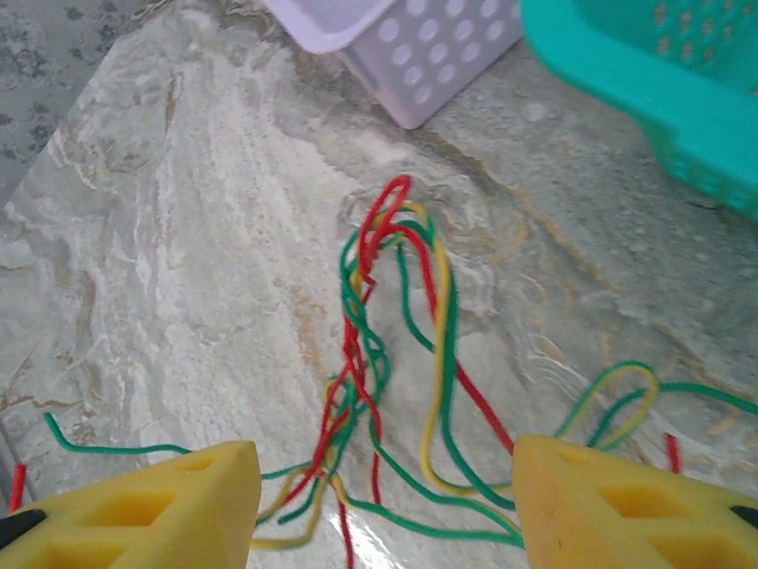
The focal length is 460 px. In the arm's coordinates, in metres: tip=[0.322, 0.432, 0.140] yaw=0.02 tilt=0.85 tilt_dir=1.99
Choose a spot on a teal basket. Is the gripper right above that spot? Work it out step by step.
Teal basket: at (691, 95)
Where the gripper would land: (497, 446)
Error right in the image ≈ 0.068 m
Error up in the image ≈ 0.072 m
Image right, in the arm's axes = (cos(yaw), sin(yaw)) = (cos(0.02), sin(0.02)) = (1.000, 0.020)
Image up, in the arm's axes = (-sin(yaw), cos(yaw)) = (-0.020, 1.000)
Move = error right × image right + error up × image up = 0.068 × (1.000, 0.020) + 0.072 × (-0.020, 1.000) = (0.067, 0.073) m
New position = tip + move = (0.322, 0.432) + (0.067, 0.073) = (0.389, 0.505) m
Distance to move = √(0.067² + 0.073²) = 0.099 m
Lined up (within 0.02 m)? 0.099 ≥ 0.02, so no
